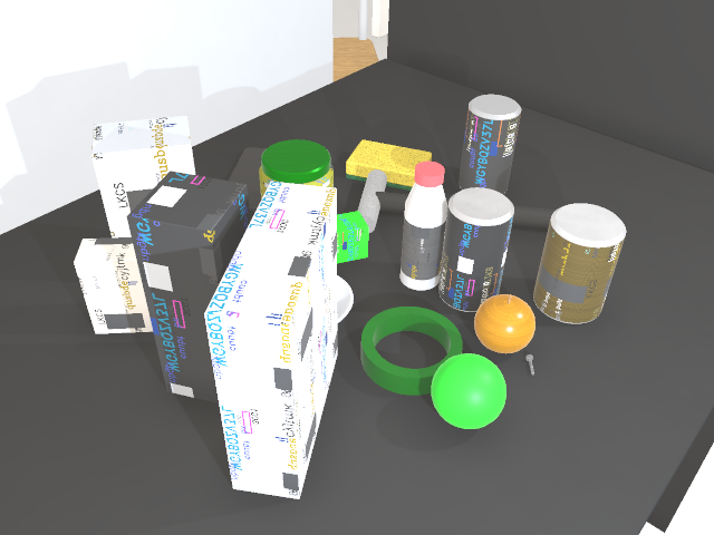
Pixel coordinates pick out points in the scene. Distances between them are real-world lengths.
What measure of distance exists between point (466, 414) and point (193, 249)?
26.5 centimetres

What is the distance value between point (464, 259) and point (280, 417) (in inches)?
11.14

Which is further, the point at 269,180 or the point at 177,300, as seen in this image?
the point at 269,180

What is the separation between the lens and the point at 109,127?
0.721m

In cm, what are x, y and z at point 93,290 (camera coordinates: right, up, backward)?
(-25.7, -2.2, -68.3)

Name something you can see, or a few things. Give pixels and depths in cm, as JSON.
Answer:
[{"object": "bottle", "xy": [424, 227], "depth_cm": 72.8}, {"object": "box", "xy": [186, 269], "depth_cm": 55.3}, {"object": "can", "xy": [474, 247], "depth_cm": 69.6}]

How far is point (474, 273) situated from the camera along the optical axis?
71.6 cm

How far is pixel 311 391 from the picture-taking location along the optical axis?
0.572m

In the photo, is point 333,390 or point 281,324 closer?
point 281,324

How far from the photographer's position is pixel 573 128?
1089 mm

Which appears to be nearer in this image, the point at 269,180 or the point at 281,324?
the point at 281,324

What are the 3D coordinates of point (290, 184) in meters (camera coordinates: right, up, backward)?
(-0.055, 0.069, -0.579)

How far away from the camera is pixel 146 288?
1.902ft

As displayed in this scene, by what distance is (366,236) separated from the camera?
2.645 ft

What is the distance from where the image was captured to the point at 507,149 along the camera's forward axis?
34.80 inches

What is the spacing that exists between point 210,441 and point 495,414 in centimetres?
25.1

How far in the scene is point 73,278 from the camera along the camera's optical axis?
789mm

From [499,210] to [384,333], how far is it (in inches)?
6.72
